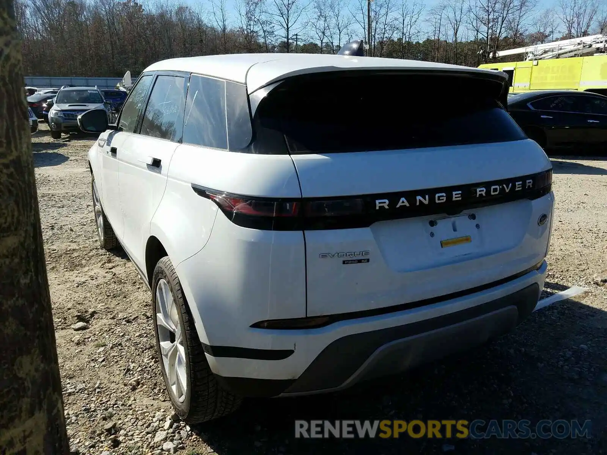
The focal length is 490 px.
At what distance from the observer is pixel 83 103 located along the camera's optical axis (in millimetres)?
19594

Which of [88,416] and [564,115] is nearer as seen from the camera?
[88,416]

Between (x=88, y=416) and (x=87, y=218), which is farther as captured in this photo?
(x=87, y=218)

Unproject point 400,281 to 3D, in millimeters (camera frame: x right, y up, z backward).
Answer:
(416, -229, -2105)

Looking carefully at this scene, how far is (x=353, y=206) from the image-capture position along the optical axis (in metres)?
1.98

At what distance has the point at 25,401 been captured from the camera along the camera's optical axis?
4.44 ft

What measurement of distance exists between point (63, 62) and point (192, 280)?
68.0 meters

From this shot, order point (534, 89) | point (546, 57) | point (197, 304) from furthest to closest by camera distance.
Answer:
point (546, 57) → point (534, 89) → point (197, 304)

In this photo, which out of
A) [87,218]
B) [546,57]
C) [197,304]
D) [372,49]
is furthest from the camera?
[372,49]

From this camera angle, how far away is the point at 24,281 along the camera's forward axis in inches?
51.8

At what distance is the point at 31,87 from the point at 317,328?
3692 centimetres

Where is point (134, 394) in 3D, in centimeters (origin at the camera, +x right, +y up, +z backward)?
(-100, -99, -293)

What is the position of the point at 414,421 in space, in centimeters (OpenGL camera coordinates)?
(61, -106, -269)

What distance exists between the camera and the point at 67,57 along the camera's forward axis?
2393 inches

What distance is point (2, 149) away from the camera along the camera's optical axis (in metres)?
1.24

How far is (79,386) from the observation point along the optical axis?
118 inches

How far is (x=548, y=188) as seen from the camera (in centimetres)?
269

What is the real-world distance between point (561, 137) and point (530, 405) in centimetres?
1093

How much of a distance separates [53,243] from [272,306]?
4763 mm

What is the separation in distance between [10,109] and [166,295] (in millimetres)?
1522

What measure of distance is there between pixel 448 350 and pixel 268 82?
1480 mm

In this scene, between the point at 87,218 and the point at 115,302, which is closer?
the point at 115,302

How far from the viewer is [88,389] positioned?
2.97m
